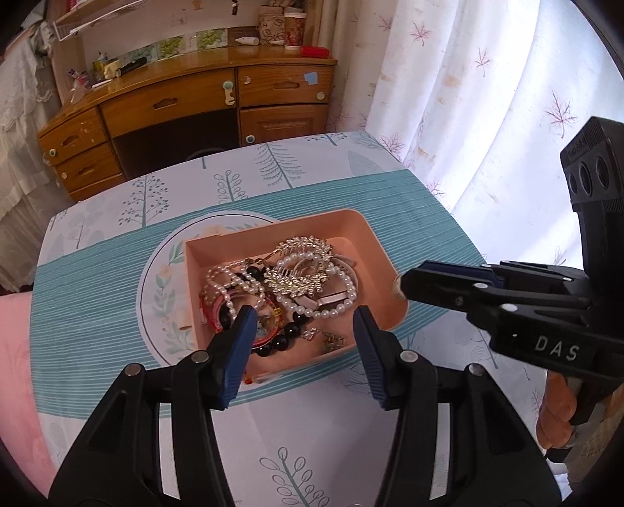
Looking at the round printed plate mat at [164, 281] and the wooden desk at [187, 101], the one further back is the wooden desk.
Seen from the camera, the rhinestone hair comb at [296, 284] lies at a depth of 20.4 cm.
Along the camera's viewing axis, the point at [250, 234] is 22.4 cm out.
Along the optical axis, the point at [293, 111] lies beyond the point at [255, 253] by 54.1 cm.
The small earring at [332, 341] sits 20.8 cm from the camera.
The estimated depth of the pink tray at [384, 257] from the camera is 21.6 cm.
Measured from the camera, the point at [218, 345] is 8.5 cm away.
